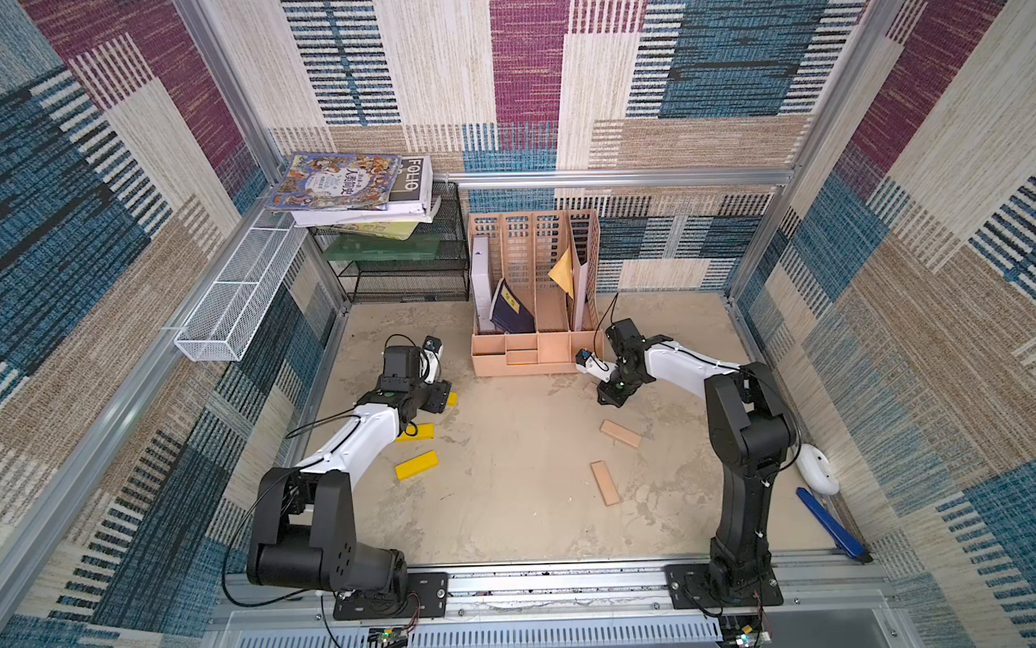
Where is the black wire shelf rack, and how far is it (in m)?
(429, 260), 0.959 m
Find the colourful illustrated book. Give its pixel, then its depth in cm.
(321, 186), 81.9 cm
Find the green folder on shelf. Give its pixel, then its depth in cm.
(423, 247), 106.0 cm
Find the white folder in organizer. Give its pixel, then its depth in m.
(481, 267), 1.002 m
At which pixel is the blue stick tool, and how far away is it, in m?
(819, 515), 0.839 m
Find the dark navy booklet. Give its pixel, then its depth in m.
(505, 304), 1.053 m
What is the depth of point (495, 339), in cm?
101.4
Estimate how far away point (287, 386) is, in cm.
99.0
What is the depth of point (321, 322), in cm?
116.7
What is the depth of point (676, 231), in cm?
111.0
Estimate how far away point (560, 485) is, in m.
0.88
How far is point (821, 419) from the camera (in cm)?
92.7
